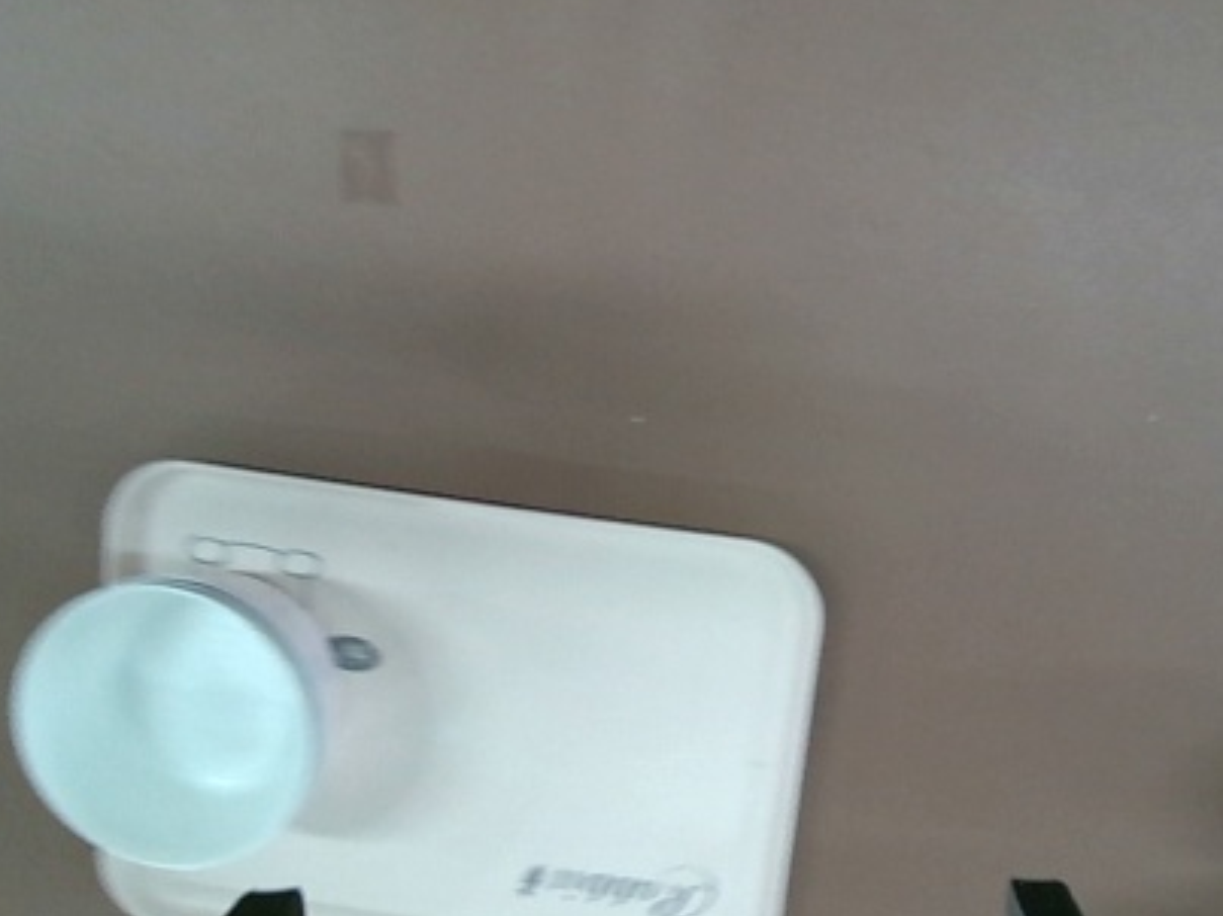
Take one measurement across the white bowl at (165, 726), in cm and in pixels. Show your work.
Real size ≈ 12.5 cm
Edges: (9, 712), (321, 734)
Size in pixels = √((321 - 9)² + (734 - 712)²) = 313 px
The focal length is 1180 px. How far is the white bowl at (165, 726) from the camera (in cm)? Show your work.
Depth = focal length × real size / size in pixels = 1180 × 12.5 / 313 = 47.1 cm
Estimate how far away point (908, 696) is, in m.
0.502
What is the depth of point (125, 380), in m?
0.496
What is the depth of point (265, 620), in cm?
46.1
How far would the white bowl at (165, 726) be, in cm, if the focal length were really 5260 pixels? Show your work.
Depth = focal length × real size / size in pixels = 5260 × 12.5 / 313 = 210.1 cm
